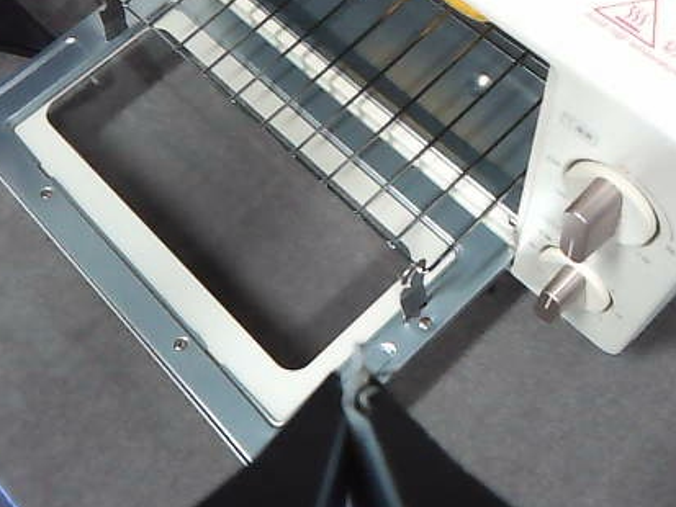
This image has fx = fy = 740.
**Question:** Guess how far pixel column 601, row 233 is from the lens. I need it in meters. No need to be exact. Digits only.
**Answer:** 0.24

**Question:** Which of pixel column 169, row 319 and pixel column 536, row 201 is at the greater distance from the camera?
**Answer:** pixel column 169, row 319

**Question:** Report the depth value at pixel column 416, row 352. I need it in meters. No need to be exact. Digits only.
**Answer:** 0.36

**Question:** closer one? pixel column 272, row 224 / pixel column 585, row 254
**Answer:** pixel column 585, row 254

**Question:** Estimate, in the real 3D scene, the distance from pixel column 568, row 354 to pixel column 169, row 319. I need it in meters. No need to be exact. Digits only.
**Answer:** 0.21

**Question:** For the log: distance between pixel column 272, row 224 and pixel column 585, row 254, in meters? No need to be exact. Digits only.
**Answer:** 0.22

**Question:** How far apart, point to point, are pixel column 416, row 352 and pixel column 536, row 201, in meters? No need to be exact. Digits only.
**Answer:** 0.11

**Question:** Camera distance of pixel column 568, row 354, in meters? No need to be exact. Digits only.
**Answer:** 0.38

